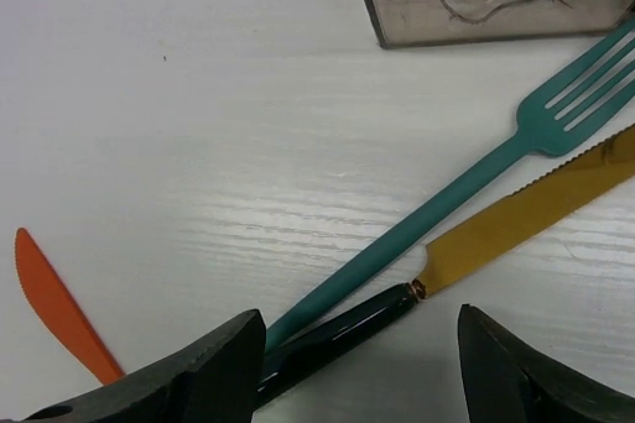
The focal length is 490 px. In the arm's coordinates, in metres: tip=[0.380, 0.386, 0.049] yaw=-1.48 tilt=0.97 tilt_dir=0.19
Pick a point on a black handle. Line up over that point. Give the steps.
Black handle: at (350, 332)
Going straight down, the gripper lands at: (364, 320)
Gap right in the picture ≈ -0.005 m
Gap up in the picture ≈ -0.004 m
Picture right, in the arm's axes = (cos(yaw), sin(yaw)) = (cos(-1.48), sin(-1.48)) = (0.091, -0.996)
Picture up, in the arm's axes = (-sin(yaw), cos(yaw)) = (0.996, 0.091)
Move = gap right × picture right + gap up × picture up = -0.005 × (0.091, -0.996) + (-0.004) × (0.996, 0.091) = (-0.004, 0.005) m
New position = tip + move = (0.380, 0.386) + (-0.004, 0.005) = (0.376, 0.391) m
Length of the move = √((-0.004)² + 0.005²) = 0.006 m
Already lined up (within 0.02 m)? 0.006 < 0.02, so yes
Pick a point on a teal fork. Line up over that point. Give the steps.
Teal fork: at (474, 181)
Going straight down, the gripper lands at: (364, 320)
Gap right in the picture ≈ 0.035 m
Gap up in the picture ≈ 0.044 m
Picture right, in the arm's axes = (cos(yaw), sin(yaw)) = (cos(-1.48), sin(-1.48)) = (0.091, -0.996)
Picture up, in the arm's axes = (-sin(yaw), cos(yaw)) = (0.996, 0.091)
Move = gap right × picture right + gap up × picture up = 0.035 × (0.091, -0.996) + 0.044 × (0.996, 0.091) = (0.047, -0.031) m
New position = tip + move = (0.380, 0.386) + (0.047, -0.031) = (0.427, 0.355) m
Length of the move = √(0.047² + (-0.031)²) = 0.056 m
Already lined up (within 0.02 m)? 0.056 ≥ 0.02, so no
